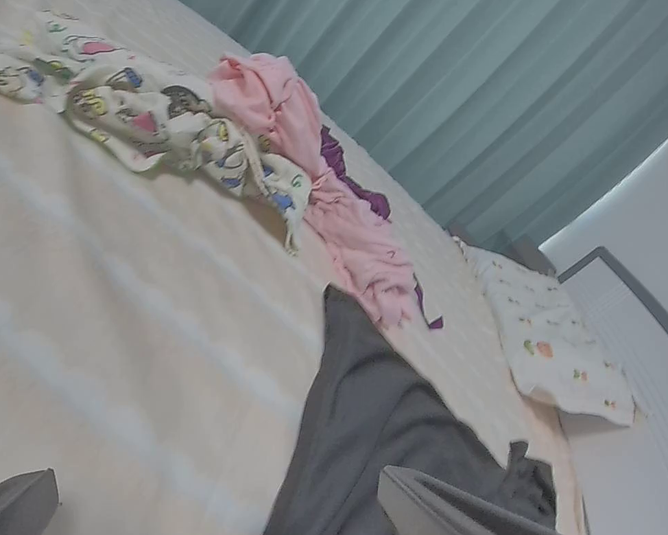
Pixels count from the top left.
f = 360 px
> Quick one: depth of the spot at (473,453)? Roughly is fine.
The estimated depth of the spot at (473,453) from the camera is 15 inches.
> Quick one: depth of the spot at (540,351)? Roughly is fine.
The estimated depth of the spot at (540,351) from the camera is 32 inches.
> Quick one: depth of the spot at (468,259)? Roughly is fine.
The estimated depth of the spot at (468,259) from the camera is 49 inches.
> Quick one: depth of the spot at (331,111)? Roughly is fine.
The estimated depth of the spot at (331,111) from the camera is 59 inches.
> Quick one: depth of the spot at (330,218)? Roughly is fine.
The estimated depth of the spot at (330,218) from the camera is 17 inches.
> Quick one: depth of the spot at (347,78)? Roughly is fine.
The estimated depth of the spot at (347,78) from the camera is 57 inches.
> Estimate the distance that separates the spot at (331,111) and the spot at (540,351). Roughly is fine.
Measured in 3D, the distance from the spot at (331,111) to the spot at (540,351) is 47 inches.
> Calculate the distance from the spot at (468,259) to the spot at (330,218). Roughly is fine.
Measured point to point, the spot at (468,259) and the spot at (330,218) are 37 inches apart.
